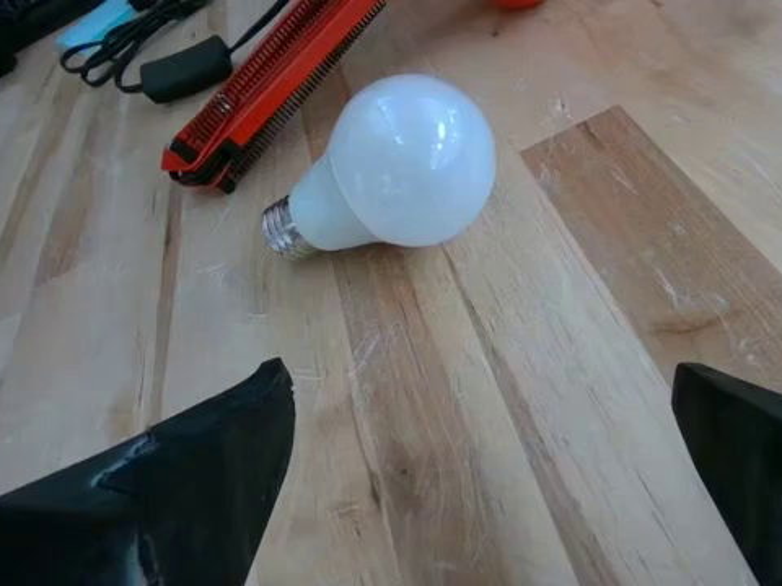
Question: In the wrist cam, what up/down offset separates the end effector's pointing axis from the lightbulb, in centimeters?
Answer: up by 2.9

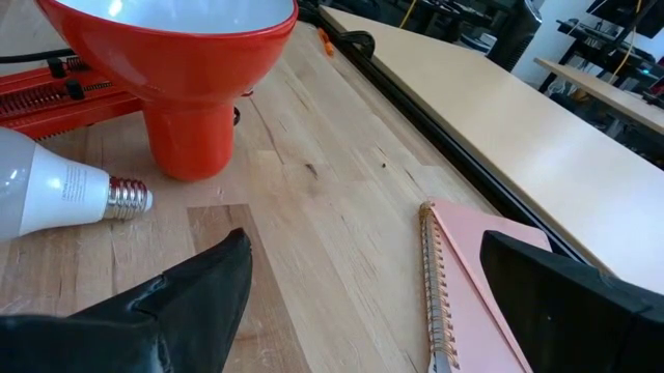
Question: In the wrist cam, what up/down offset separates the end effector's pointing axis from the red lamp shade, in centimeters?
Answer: up by 6.0

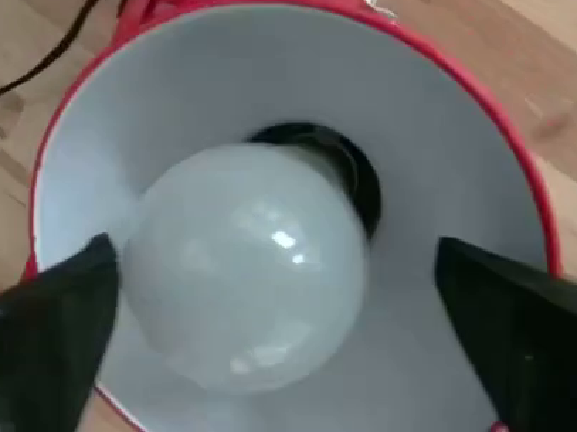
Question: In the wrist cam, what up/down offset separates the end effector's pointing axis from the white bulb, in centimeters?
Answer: up by 0.5

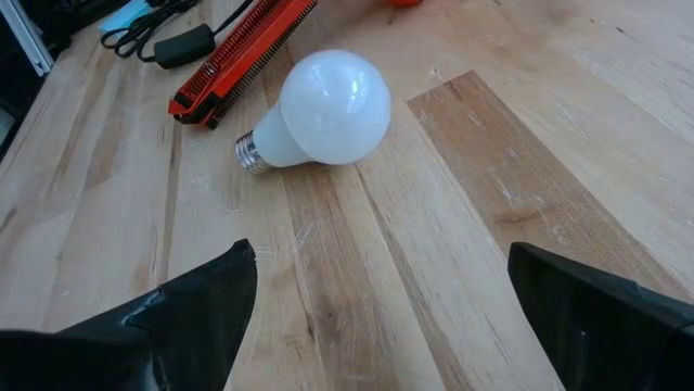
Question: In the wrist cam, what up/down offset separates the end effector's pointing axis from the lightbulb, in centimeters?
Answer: up by 2.9

